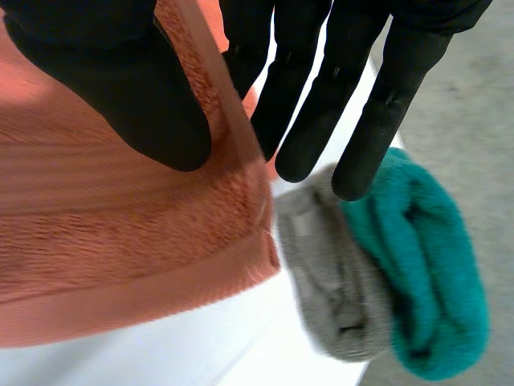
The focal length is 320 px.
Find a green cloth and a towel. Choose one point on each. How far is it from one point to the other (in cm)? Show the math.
Green cloth: pixel (407, 223), depth ≈ 21.1 cm
Towel: pixel (345, 301), depth ≈ 27.3 cm
Difference across the image ≈ 7.8 cm
Depth difference = 27.3 - 21.1 = 6.2 cm
Straight-line distance = sqrt(difference across the image^2 + depth difference^2) = sqrt(7.8^2 + 6.2^2) = 10.0 cm
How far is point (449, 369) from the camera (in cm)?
21.3
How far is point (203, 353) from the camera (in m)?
0.219
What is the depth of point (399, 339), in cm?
24.0
